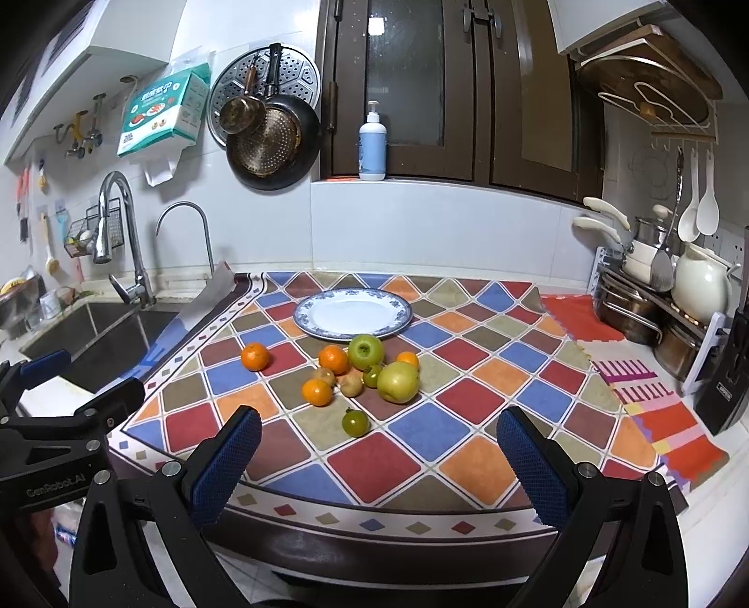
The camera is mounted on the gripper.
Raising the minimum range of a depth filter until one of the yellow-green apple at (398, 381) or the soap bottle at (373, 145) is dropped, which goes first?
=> The yellow-green apple
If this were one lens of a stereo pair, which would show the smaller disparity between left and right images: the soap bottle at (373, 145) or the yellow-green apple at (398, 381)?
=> The soap bottle
